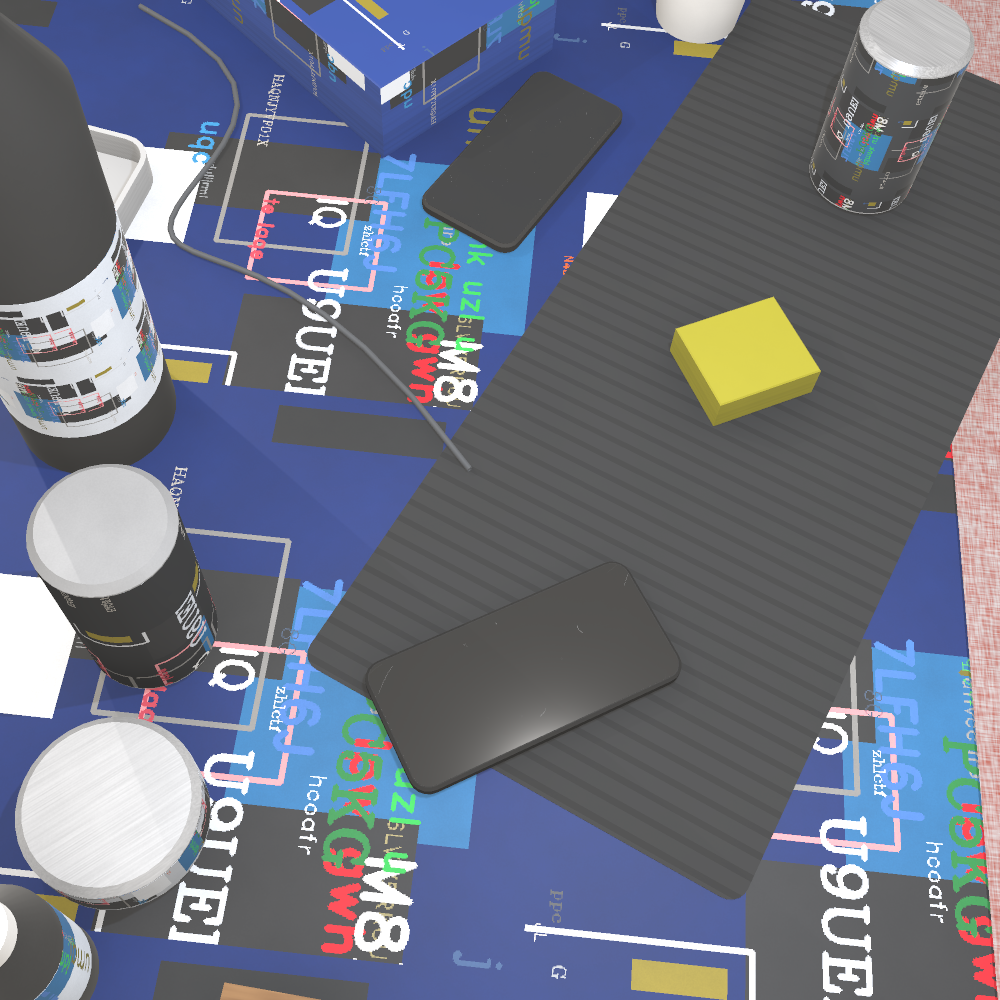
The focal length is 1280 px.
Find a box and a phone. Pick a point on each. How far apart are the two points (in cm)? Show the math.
Box: pixel (744, 360), depth: about 73.9 cm
Phone: pixel (520, 676), depth: about 65.8 cm
Offset in the image plane: about 21.5 cm
Depth offset = 73.9 - 65.8 = 8.1 cm
Distance = sqrt(offset in the image plane^2 + depth offset^2) = sqrt(21.5^2 + 8.1^2) = 23.0 cm
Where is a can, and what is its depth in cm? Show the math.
Pixel: (113, 813)
Opposite edges: (47, 747), (180, 879)
Size in the image = sqrt((180 - 47)^2 + (879 - 747)^2) = 187 px
True size: about 8.8 cm
Depth = focal length * true size / size in the image = 1280 * 8.8 / 187 = 60.2 cm
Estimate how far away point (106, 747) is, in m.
0.60
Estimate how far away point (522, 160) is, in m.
0.82
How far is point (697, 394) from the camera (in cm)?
75.0
